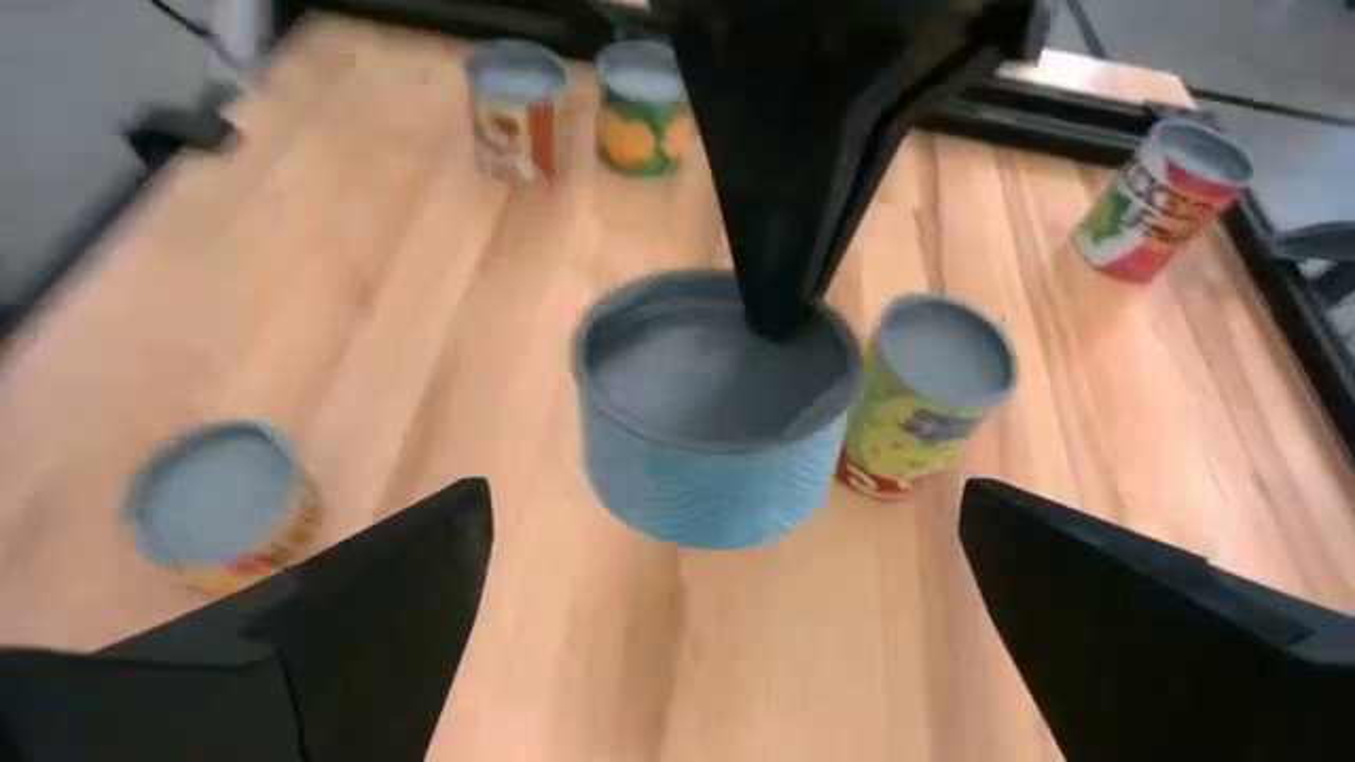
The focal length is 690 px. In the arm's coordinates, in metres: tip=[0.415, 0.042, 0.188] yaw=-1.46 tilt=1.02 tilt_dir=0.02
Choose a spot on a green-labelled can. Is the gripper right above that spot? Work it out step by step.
Green-labelled can: pixel (646, 125)
Where the gripper would land: (624, 744)
Offset right in the image ≈ -0.008 m (measured in the arm's xy plane; from this camera angle, the point appears right of the landing spot)
Offset up in the image ≈ 0.348 m
Image right, in the arm's axes = (cos(yaw), sin(yaw)) = (cos(-1.46), sin(-1.46)) = (0.111, -0.994)
Image up, in the arm's axes = (-sin(yaw), cos(yaw)) = (0.994, 0.111)
Move = offset right × image right + offset up × image up = -0.008 × (0.111, -0.994) + 0.348 × (0.994, 0.111) = (0.345, 0.047) m
Target = tip + move = (0.415, 0.042) + (0.345, 0.047) = (0.760, 0.089) m
Distance to move = √(0.345² + 0.047²) = 0.348 m
Lined up (within 0.02 m)? 0.348 ≥ 0.02, so no
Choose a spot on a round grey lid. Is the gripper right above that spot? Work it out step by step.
Round grey lid: pixel (708, 388)
Where the gripper would land: (624, 744)
Offset right in the image ≈ 0.002 m
Offset up in the image ≈ 0.049 m
Image right, in the arm's axes = (cos(yaw), sin(yaw)) = (cos(-1.46), sin(-1.46)) = (0.111, -0.994)
Image up, in the arm's axes = (-sin(yaw), cos(yaw)) = (0.994, 0.111)
Move = offset right × image right + offset up × image up = 0.002 × (0.111, -0.994) + 0.049 × (0.994, 0.111) = (0.049, 0.003) m
Target = tip + move = (0.415, 0.042) + (0.049, 0.003) = (0.464, 0.045) m
Distance to move = √(0.049² + 0.003²) = 0.049 m
Lined up (within 0.02 m)? 0.049 ≥ 0.02, so no
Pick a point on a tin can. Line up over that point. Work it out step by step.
Tin can: pixel (223, 500)
Where the gripper would land: (624, 744)
Offset right in the image ≈ -0.168 m
Offset up in the image ≈ 0.078 m
Image right, in the arm's axes = (cos(yaw), sin(yaw)) = (cos(-1.46), sin(-1.46)) = (0.111, -0.994)
Image up, in the arm's axes = (-sin(yaw), cos(yaw)) = (0.994, 0.111)
Move = offset right × image right + offset up × image up = -0.168 × (0.111, -0.994) + 0.078 × (0.994, 0.111) = (0.059, 0.176) m
Target = tip + move = (0.415, 0.042) + (0.059, 0.176) = (0.474, 0.218) m
Distance to move = √(0.059² + 0.176²) = 0.186 m
Lined up before the move (within 0.02 m)? 0.186 ≥ 0.02, so no
